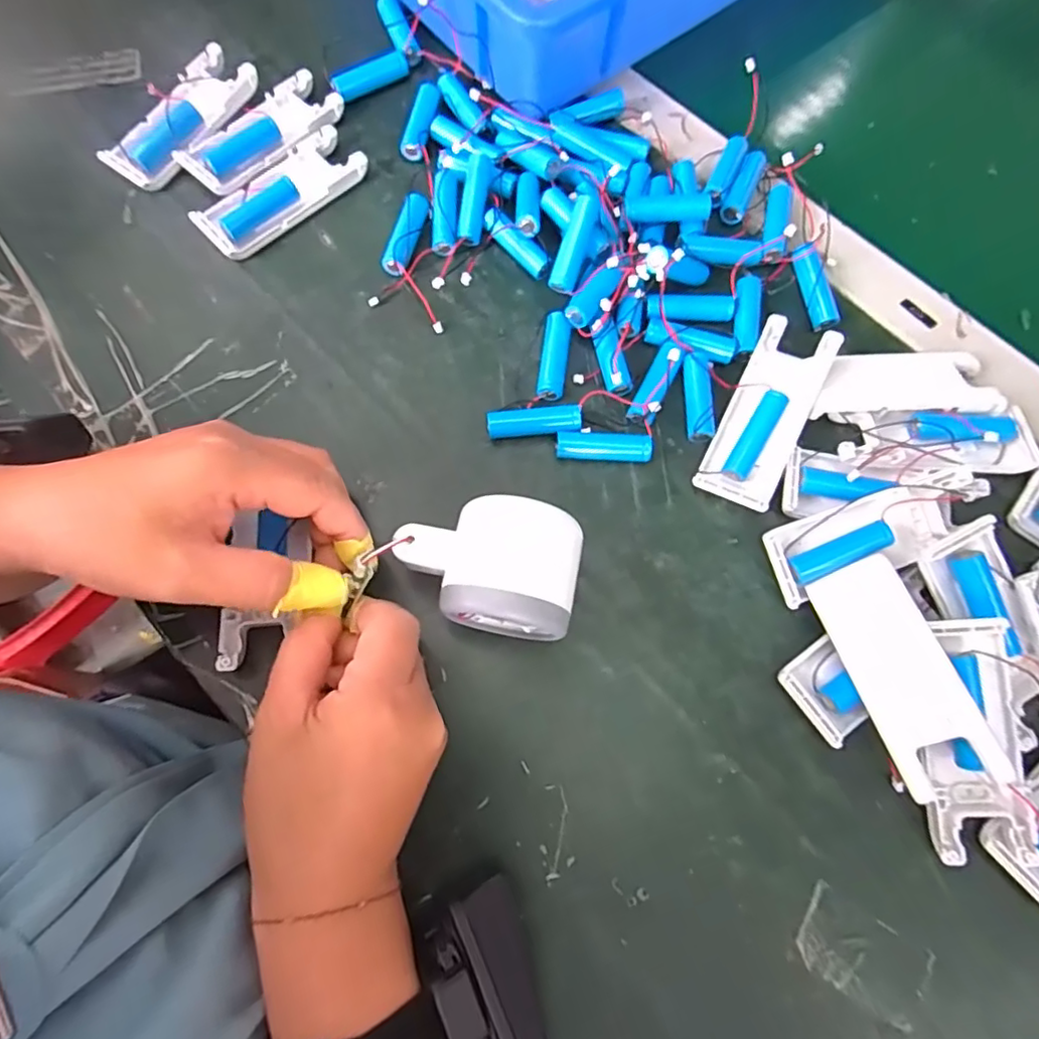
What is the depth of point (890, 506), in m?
0.290
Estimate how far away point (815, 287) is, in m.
0.336
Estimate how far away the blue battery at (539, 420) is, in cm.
32.2
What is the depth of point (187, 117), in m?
0.364
